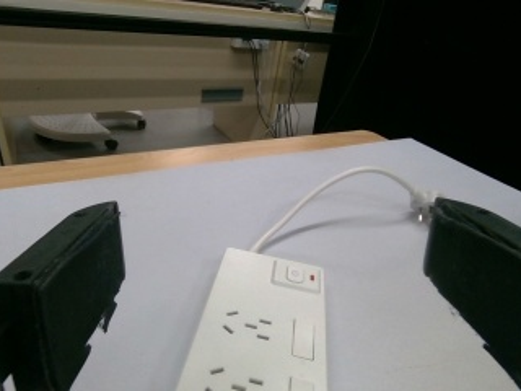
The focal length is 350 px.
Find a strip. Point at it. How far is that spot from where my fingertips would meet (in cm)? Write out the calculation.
Where the fingertips would meet: pixel (266, 219), depth ≈ 11.4 cm
Strip: pixel (266, 334), depth ≈ 23.1 cm
Forward = object depth − fingertip depth = 23.1 − 11.4 = 11.7 cm
Right of the fingertips ≈ 1.0 cm
Down from the fingertips ≈ 8.4 cm
Distance = √(forward² + right² + down²) = √(11.7² + 1.0² + 8.4²) = 14.4 cm
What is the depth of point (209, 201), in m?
0.41
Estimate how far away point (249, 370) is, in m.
0.21
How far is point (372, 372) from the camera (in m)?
0.24
